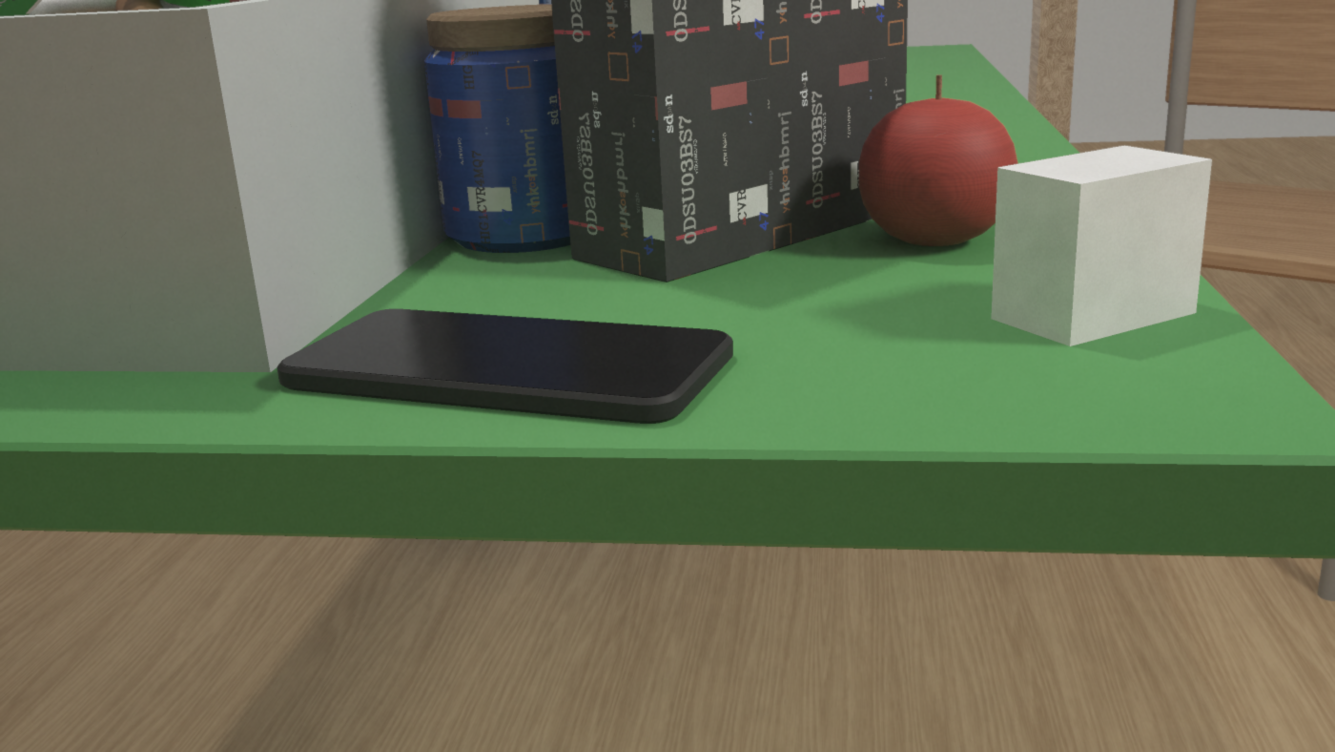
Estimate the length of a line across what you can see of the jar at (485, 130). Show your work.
Actual size ≈ 6.0 cm
Edge pixels: (433, 135), (560, 125)
Size in the image = √((560 - 433)² + (135 - 125)²) = 127 px
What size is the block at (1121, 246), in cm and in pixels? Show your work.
Actual size ≈ 7.1 cm
Edge pixels: (994, 241), (1202, 250)
Size in the image = √((1202 - 994)² + (250 - 241)²) = 208 px
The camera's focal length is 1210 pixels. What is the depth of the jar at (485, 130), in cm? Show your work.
Depth = focal length · actual size / size in the image = 1210 · 6.0 / 127 = 57.2 cm
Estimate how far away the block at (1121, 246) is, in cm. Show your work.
Depth = focal length · actual size / size in the image = 1210 · 7.1 / 208 = 41.3 cm
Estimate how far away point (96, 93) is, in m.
0.391
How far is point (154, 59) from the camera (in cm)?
38.4
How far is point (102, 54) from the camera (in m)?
0.386
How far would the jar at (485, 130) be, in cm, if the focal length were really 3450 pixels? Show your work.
Depth = focal length · actual size / size in the image = 3450 · 6.0 / 127 = 163.0 cm
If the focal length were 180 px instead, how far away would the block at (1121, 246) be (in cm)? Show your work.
Depth = focal length · actual size / size in the image = 180 · 7.1 / 208 = 6.1 cm
